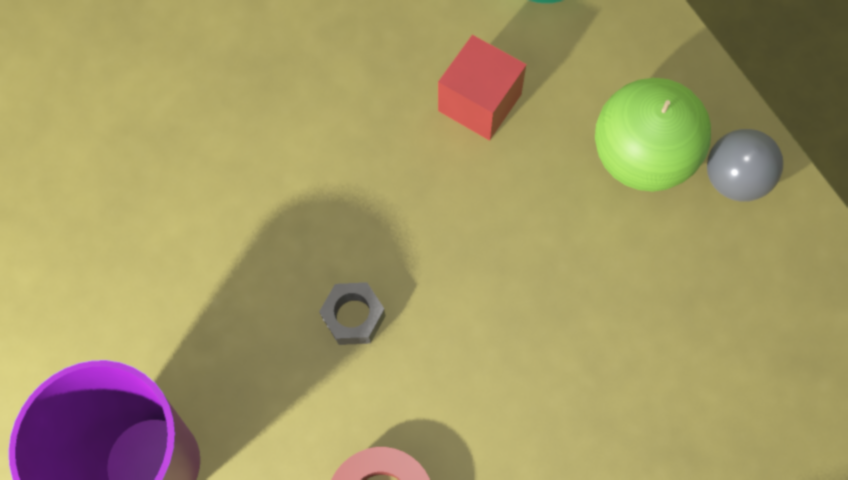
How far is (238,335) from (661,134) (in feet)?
0.875

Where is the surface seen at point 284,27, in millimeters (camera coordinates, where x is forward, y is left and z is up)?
(620, 91, 139)

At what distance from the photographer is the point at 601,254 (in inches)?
22.23

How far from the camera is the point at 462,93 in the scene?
1.834 feet

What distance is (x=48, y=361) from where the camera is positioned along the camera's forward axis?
0.550m

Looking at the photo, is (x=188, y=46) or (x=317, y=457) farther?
(x=188, y=46)

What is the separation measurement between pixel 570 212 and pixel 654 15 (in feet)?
0.492

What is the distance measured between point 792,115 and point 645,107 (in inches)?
35.13

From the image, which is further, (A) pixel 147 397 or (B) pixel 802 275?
(B) pixel 802 275

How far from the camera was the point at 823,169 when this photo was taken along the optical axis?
4.257 feet

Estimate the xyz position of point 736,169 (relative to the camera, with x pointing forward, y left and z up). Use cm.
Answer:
(54.0, -17.8, 4.0)

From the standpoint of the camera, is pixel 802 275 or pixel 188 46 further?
pixel 188 46

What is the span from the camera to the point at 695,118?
53.0cm

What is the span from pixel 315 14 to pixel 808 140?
91.6cm

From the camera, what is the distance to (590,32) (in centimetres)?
61.4

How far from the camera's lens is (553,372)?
542 millimetres

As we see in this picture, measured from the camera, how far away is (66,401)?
1.536 ft
